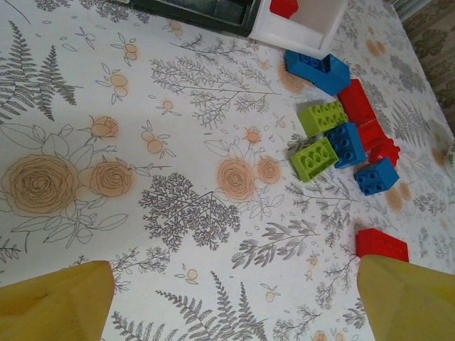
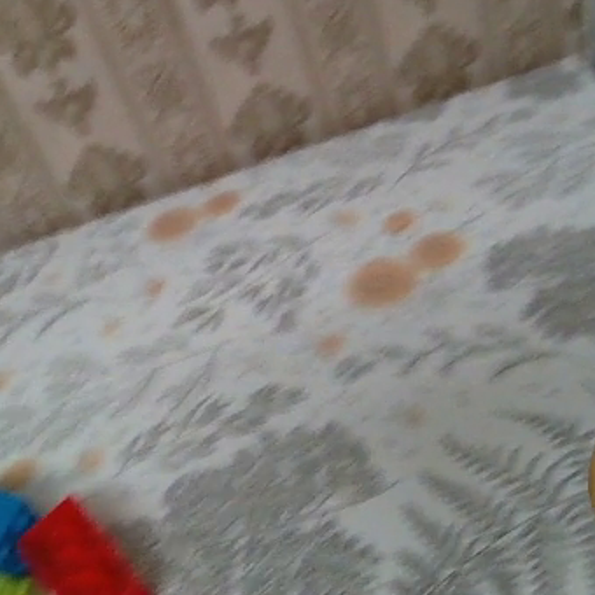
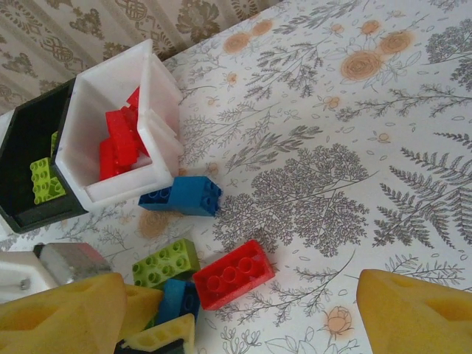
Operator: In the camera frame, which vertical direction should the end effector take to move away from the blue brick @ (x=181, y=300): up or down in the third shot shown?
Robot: up
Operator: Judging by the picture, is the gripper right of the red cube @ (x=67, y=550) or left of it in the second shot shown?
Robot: right
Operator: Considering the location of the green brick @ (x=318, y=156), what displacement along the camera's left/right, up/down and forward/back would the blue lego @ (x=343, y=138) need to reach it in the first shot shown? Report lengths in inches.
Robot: 1.4 inches left, 0.9 inches down, 0.7 inches back
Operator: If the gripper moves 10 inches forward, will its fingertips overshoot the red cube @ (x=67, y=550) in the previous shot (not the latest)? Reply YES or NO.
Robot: YES
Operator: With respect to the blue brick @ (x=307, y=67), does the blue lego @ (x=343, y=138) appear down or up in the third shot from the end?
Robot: down
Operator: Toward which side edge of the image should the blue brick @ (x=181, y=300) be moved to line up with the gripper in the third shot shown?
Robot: right
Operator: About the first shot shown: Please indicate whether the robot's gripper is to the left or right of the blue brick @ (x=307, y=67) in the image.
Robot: left
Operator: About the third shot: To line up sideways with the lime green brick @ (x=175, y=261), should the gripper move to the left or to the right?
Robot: left
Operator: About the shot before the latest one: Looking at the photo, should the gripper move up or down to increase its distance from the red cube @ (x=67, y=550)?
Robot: up
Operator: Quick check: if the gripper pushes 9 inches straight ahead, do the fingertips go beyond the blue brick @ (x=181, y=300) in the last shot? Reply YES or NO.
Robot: YES
